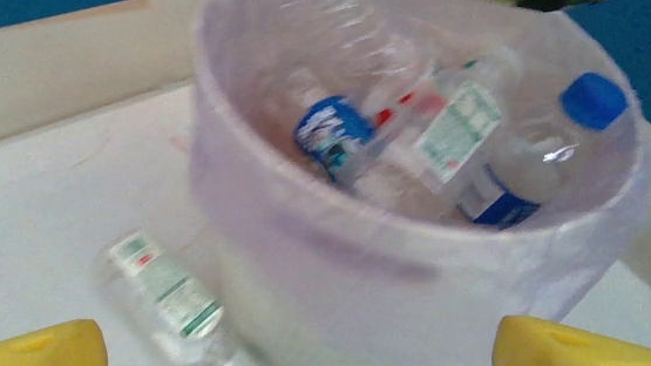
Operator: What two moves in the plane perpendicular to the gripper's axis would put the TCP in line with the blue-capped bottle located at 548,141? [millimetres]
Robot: right 153 mm; down 32 mm
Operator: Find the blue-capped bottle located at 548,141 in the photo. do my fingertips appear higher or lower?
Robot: lower
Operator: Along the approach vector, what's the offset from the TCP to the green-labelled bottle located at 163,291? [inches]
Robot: 10 in
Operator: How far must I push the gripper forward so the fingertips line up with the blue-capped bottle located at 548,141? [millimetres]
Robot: 190 mm
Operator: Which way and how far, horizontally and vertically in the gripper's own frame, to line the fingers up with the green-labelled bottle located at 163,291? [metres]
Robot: left 0.11 m; down 0.20 m
